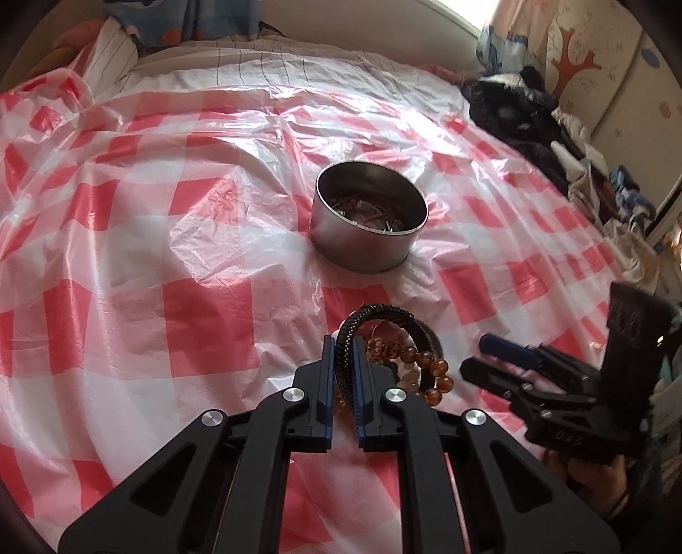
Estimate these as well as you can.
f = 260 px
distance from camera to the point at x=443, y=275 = 8.9 inches
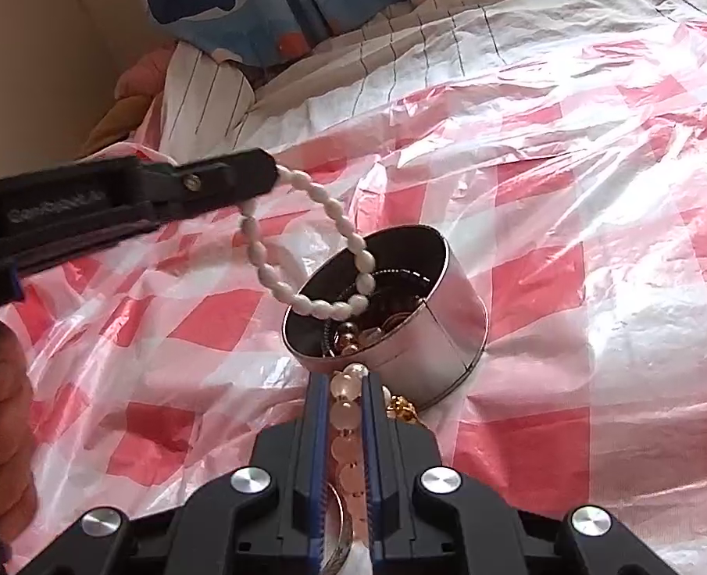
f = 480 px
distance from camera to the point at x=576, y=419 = 6.4 inches
